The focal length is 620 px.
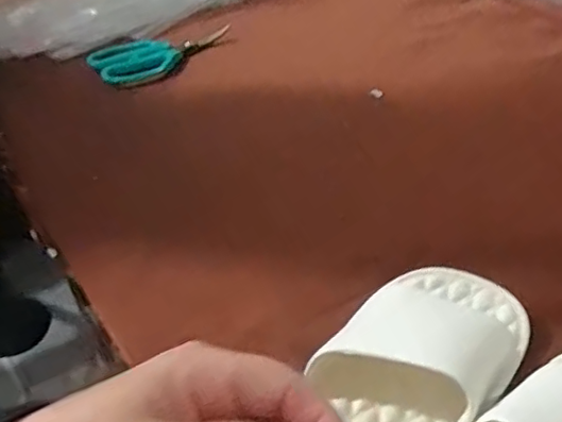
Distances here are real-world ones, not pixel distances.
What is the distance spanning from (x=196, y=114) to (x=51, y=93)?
154 mm

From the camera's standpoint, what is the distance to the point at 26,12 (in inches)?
29.10

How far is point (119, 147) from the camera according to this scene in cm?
64.7

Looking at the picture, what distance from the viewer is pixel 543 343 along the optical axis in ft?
1.189

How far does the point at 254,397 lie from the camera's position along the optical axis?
0.235m

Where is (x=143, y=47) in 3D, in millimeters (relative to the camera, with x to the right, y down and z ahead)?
(-143, -176, 704)

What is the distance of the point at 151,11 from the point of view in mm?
781

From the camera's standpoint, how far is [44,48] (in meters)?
0.742

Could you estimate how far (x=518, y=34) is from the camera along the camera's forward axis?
70.0cm

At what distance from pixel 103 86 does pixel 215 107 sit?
4.58 inches

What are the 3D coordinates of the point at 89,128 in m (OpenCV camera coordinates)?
(-0.187, -0.082, 0.659)

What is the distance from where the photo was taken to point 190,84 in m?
0.670

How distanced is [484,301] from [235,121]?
1.135 feet

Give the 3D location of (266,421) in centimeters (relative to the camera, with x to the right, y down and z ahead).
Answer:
(-0.5, 7.9, 23.3)

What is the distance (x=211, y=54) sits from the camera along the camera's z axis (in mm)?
701
